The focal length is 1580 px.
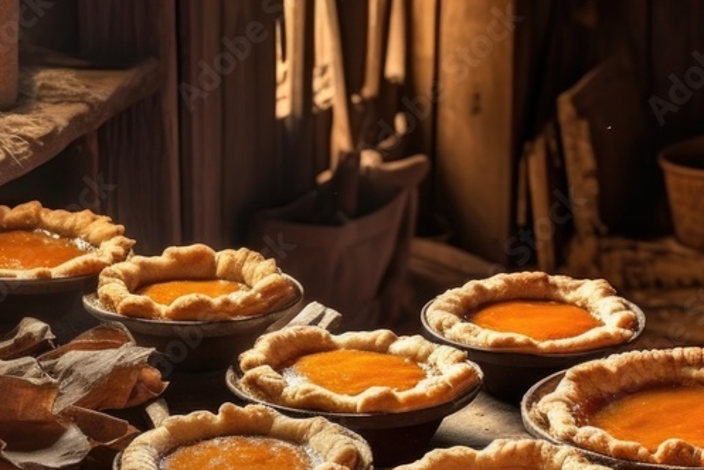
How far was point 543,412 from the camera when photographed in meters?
3.54

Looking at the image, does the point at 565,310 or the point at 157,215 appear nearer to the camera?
the point at 565,310

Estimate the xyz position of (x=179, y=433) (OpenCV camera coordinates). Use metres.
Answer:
(-0.38, 0.43, 3.42)

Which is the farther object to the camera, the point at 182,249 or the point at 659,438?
the point at 182,249

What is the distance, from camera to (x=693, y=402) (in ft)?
12.0

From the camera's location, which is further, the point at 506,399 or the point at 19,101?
the point at 19,101

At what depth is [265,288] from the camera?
4.16 meters

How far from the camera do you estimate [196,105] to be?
20.7ft

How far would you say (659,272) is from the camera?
8.97 m

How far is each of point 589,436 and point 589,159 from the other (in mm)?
5788

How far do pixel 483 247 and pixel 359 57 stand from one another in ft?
4.32

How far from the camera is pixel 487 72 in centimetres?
897

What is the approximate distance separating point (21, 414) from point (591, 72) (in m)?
6.24

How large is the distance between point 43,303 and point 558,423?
1.59 meters

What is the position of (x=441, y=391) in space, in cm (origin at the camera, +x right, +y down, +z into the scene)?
(20, 36, 358)

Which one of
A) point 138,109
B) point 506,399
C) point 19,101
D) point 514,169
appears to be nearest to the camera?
point 506,399

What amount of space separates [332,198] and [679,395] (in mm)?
3976

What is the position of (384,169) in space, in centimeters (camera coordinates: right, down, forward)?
(16, -33, 789)

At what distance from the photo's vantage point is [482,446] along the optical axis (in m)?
3.74

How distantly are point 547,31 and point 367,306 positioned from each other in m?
2.40

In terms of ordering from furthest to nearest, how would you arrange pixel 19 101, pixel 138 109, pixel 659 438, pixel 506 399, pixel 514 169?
pixel 514 169
pixel 138 109
pixel 19 101
pixel 506 399
pixel 659 438

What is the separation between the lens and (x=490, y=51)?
8909 millimetres

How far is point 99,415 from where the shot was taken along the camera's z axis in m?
3.46
